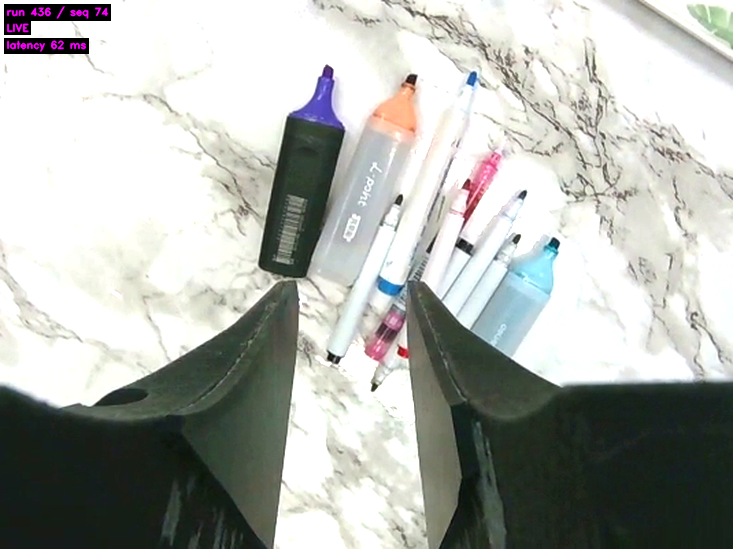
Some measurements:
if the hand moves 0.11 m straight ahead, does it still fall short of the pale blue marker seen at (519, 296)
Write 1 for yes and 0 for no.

0

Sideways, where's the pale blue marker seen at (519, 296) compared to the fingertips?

Right 0.075 m.

